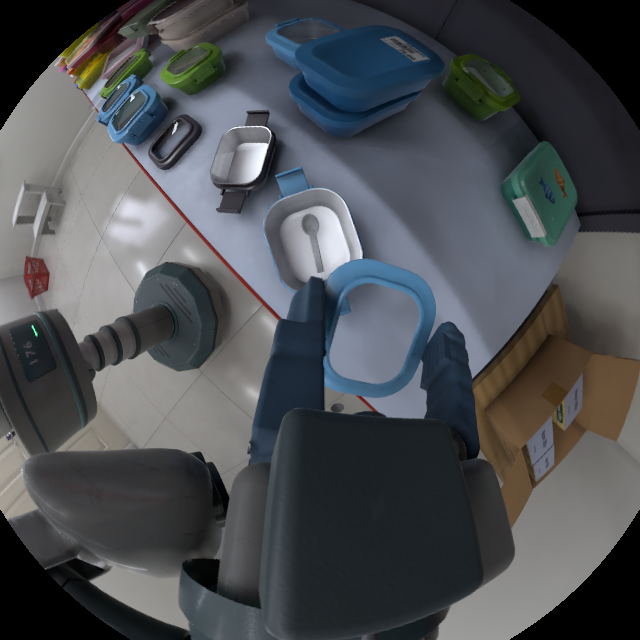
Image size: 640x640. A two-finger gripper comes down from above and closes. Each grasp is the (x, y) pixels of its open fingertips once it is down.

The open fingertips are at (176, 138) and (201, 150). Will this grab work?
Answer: Yes

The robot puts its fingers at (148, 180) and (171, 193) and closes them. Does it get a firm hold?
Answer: No

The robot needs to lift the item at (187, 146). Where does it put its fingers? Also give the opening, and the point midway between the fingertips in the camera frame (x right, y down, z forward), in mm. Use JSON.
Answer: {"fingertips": [[155, 169], [199, 118]], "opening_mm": 90, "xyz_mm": [-191, -234, 187]}

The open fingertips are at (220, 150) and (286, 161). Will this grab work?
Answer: Yes

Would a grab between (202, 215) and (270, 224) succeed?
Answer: No

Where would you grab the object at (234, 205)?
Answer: [[209, 188], [276, 190]]

